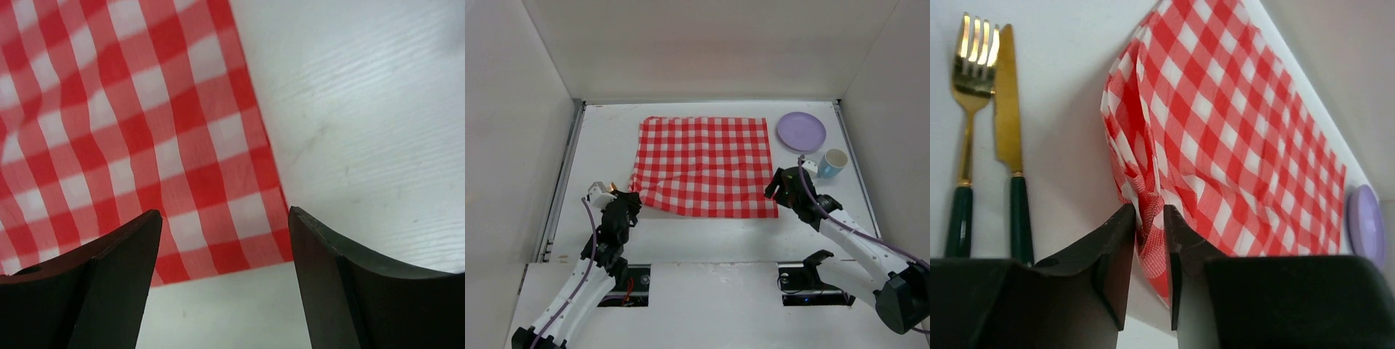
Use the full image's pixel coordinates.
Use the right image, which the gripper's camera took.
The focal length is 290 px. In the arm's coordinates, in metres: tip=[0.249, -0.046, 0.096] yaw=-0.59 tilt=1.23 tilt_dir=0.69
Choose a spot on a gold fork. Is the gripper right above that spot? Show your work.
Gold fork: at (971, 94)
Spot straight below the gripper: (1150, 209)
Error right in the image ≈ -0.082 m
Error up in the image ≈ 0.076 m
Image right, in the arm's axes = (cos(yaw), sin(yaw)) = (cos(-0.59), sin(-0.59)) = (0.831, -0.556)
Image up, in the arm's axes = (-sin(yaw), cos(yaw)) = (0.556, 0.831)
Move = error right × image right + error up × image up = -0.082 × (0.831, -0.556) + 0.076 × (0.556, 0.831) = (-0.026, 0.109) m
New position = tip + move = (0.249, -0.046) + (-0.026, 0.109) = (0.223, 0.063) m
Distance to move = √((-0.026)² + 0.109²) = 0.112 m
Lined up (within 0.02 m)? 0.112 ≥ 0.02, so no
